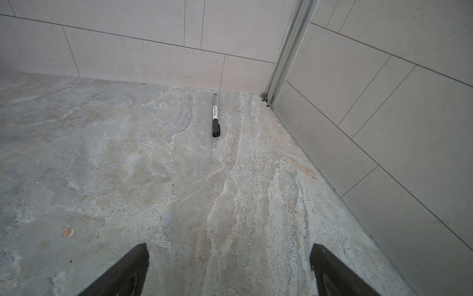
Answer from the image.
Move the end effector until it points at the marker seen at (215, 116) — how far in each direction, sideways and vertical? 2.4 centimetres to the left, then 0.3 centimetres up
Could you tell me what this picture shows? A black and white marker lies on a grey, stone-patterned surface near a corner of pale panelled walls, with two dark gripper fingers at the bottom edge.
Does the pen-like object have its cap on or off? Cap on
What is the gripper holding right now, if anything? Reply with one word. Nothing
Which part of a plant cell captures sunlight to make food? The chloroplast
